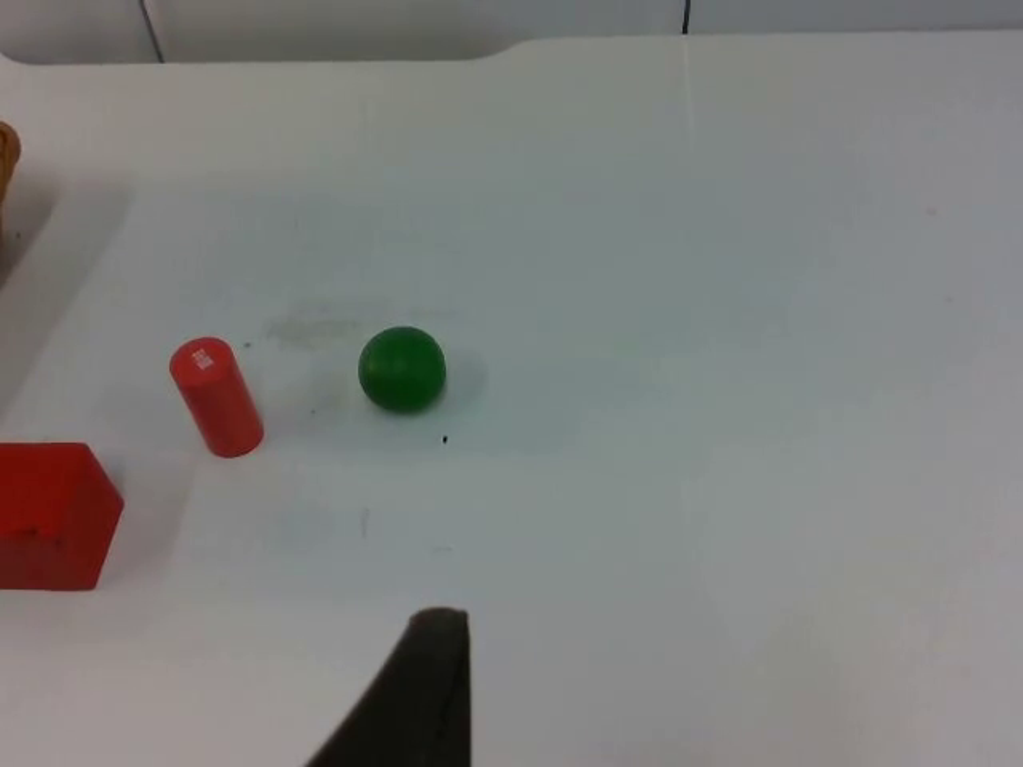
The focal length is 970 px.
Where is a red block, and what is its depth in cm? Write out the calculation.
Pixel: (61, 504)
Endpoints: (61, 443), (61, 590)
Size in pixels = 590 - 443 = 147 px
Physical size ≈ 6.6 cm
Distance from the camera = focal length * physical size / size in pixels = 970 * 6.6 / 147 = 43.6 cm
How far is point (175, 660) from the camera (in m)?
0.417
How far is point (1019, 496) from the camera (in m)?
0.453
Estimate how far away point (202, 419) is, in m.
0.462
